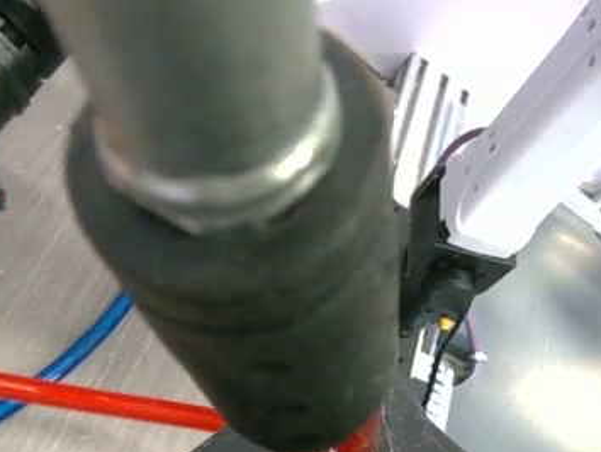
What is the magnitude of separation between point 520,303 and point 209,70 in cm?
66.0

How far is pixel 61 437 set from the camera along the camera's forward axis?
402mm

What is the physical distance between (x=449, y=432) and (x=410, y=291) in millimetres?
142

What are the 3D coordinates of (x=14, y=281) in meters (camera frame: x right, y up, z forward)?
(-0.182, -0.036, 0.433)

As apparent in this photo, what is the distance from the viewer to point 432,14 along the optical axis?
0.715 metres

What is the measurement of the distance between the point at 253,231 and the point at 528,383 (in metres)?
0.622

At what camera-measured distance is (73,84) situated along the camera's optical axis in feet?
1.721

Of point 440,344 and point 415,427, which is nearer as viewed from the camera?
point 415,427

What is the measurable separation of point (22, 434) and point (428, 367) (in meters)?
0.318

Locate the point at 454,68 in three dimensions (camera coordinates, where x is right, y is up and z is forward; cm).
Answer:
(17.2, 17.4, 75.8)

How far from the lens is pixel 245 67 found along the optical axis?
4.5 cm

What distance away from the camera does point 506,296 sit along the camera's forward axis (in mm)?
653

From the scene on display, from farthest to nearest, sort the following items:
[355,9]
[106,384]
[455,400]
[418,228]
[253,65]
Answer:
[355,9]
[455,400]
[418,228]
[106,384]
[253,65]

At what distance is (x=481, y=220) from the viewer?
0.414m

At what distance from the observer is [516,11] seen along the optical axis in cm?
68.1

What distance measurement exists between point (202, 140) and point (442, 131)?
0.694m

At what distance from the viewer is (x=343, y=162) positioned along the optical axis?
52 millimetres

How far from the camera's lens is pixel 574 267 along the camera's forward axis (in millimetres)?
729

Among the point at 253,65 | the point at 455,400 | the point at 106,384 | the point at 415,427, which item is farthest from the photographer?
the point at 455,400

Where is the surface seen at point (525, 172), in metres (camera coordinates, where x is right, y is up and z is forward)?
(0.127, 0.030, 0.375)

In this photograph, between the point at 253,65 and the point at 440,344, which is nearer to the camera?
the point at 253,65
